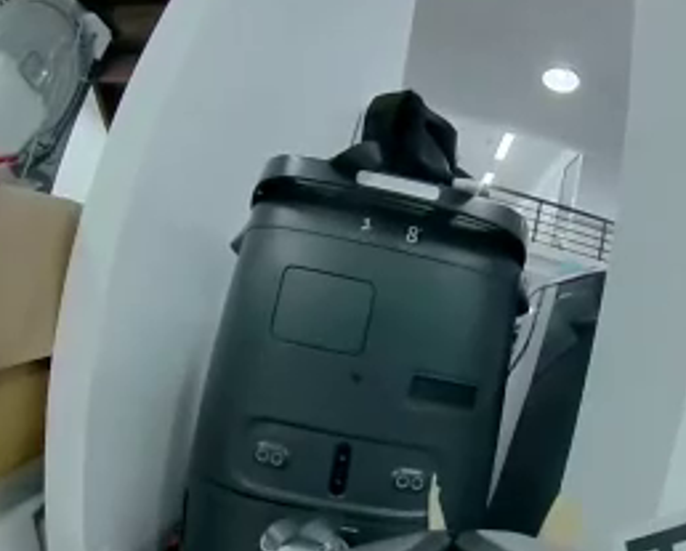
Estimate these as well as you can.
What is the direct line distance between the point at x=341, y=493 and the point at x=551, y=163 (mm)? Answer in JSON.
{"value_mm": 6405}
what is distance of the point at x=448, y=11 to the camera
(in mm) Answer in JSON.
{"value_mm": 4444}
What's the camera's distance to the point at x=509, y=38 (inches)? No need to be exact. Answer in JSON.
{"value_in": 175}
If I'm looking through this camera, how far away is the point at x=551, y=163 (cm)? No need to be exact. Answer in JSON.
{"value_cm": 570}
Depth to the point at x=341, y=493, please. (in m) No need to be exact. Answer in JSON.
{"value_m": 0.61}
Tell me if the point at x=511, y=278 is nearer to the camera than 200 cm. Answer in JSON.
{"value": true}
